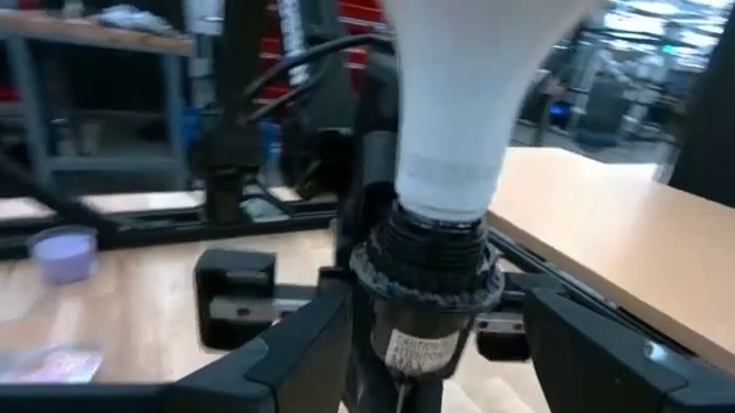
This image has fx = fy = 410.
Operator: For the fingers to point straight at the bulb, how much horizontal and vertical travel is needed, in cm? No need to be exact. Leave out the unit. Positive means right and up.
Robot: (1, 6)
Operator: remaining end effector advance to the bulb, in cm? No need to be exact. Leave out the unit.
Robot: 2
